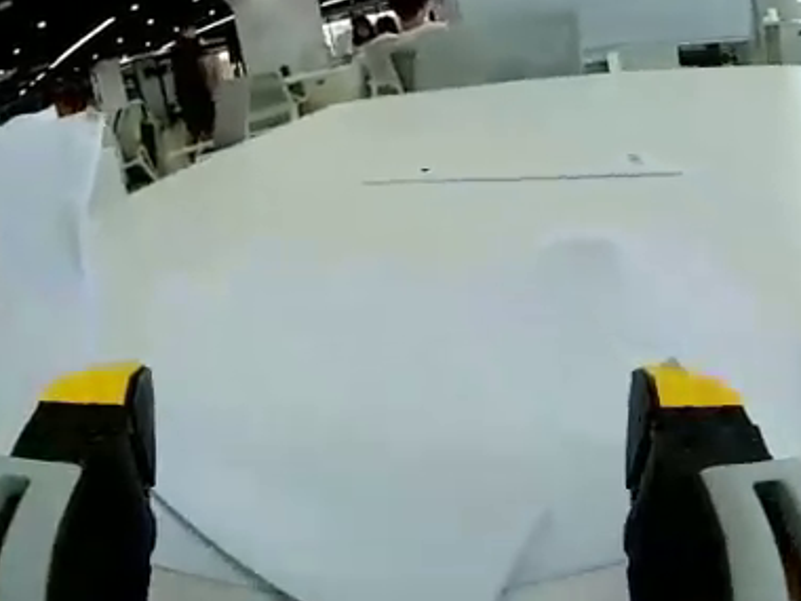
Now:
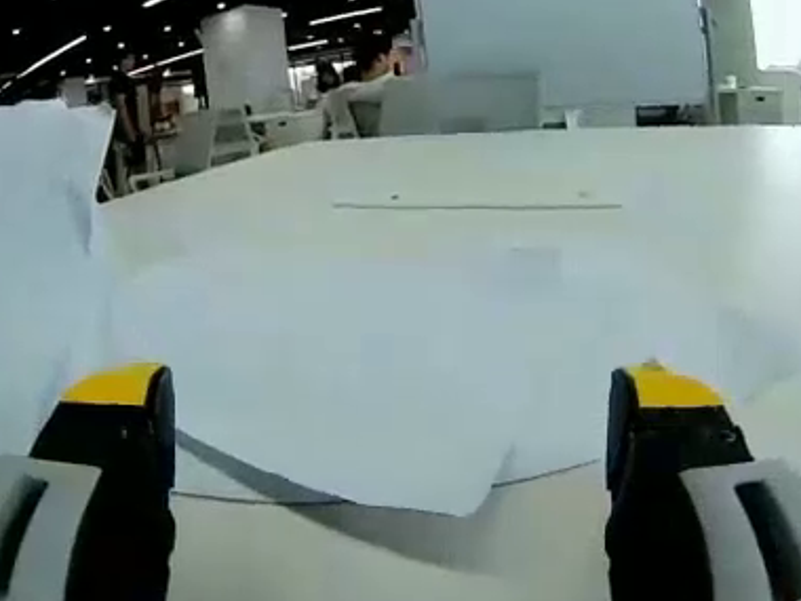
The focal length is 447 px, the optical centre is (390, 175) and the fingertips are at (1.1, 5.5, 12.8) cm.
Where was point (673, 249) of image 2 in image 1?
[728, 235]
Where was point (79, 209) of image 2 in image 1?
[70, 232]
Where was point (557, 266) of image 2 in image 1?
[600, 258]
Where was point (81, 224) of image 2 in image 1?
[72, 248]
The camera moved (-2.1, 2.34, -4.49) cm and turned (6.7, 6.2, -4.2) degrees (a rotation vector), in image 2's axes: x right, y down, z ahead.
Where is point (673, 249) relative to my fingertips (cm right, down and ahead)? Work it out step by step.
Same point in image 1: (728, 235)
Lens distortion: too large to triangulate
Depth by eye ~ 25.8 cm
Right of the camera ~ 19.3 cm
Down from the camera ~ 5.1 cm
Offset = (right, down, depth) - fingertips = (19.3, 5.1, 25.8) - (1.1, 5.5, 12.8) = (18.2, -0.4, 13.0) cm
Between the fingers? no
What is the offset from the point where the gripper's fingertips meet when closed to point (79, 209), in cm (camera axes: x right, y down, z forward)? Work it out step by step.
Same point in image 1: (70, 232)
Lens distortion: too large to triangulate
Depth by eye ~ 24.8 cm
Right of the camera ~ -21.1 cm
Down from the camera ~ 2.3 cm
Offset = (right, down, depth) - fingertips = (-21.1, 2.3, 24.8) - (1.1, 5.5, 12.8) = (-22.2, -3.2, 12.0) cm
Between the fingers? no
